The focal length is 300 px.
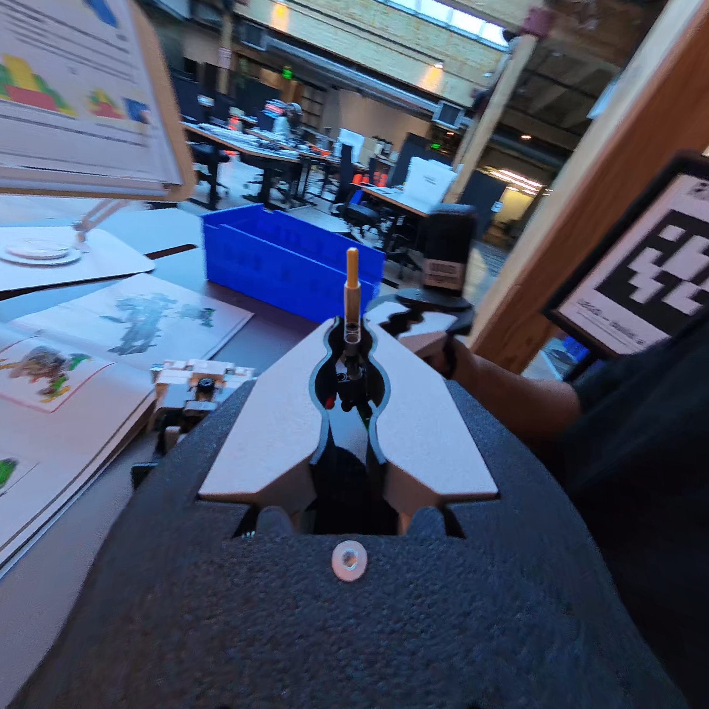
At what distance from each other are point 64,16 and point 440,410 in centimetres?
54.7

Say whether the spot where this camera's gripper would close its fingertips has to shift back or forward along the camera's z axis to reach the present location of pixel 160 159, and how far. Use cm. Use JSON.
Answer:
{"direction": "forward", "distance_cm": 25.1}

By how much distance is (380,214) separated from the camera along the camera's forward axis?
11.075 feet

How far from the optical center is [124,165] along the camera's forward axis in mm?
364

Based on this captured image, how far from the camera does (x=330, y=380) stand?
104 mm

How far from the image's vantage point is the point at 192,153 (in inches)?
117.55

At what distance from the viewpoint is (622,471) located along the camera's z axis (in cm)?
26.4

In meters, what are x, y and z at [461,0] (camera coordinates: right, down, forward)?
(1.350, -4.484, 3.768)

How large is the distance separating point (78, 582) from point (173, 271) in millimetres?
431

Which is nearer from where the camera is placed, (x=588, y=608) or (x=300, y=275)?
(x=588, y=608)

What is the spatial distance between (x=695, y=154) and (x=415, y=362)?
66.7 centimetres

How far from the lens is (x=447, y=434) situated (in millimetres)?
78

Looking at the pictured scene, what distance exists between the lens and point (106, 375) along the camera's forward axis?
265mm

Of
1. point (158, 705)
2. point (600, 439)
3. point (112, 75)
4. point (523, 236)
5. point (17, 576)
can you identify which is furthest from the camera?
point (523, 236)

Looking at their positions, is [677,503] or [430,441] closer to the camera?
[430,441]

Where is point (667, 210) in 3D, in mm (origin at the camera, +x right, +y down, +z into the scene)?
(499, -229, 474)

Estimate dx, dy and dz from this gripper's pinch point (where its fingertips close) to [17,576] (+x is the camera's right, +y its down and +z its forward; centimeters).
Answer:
(-19.1, 14.0, 1.6)

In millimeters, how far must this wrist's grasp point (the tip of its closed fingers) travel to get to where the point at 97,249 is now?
519

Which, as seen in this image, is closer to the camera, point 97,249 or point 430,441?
point 430,441

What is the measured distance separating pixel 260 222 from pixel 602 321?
0.697 m

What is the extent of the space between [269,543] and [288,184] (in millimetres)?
4871

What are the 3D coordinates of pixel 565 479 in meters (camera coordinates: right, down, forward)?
(0.228, 0.135, 0.322)

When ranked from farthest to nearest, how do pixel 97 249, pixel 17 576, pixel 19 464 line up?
pixel 97 249, pixel 19 464, pixel 17 576

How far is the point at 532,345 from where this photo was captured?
0.833m

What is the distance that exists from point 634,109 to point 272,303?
781 millimetres

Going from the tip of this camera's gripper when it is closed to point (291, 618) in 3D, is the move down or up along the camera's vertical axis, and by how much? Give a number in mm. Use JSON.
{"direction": "down", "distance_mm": 53}

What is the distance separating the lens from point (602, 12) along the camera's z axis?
11.483 feet
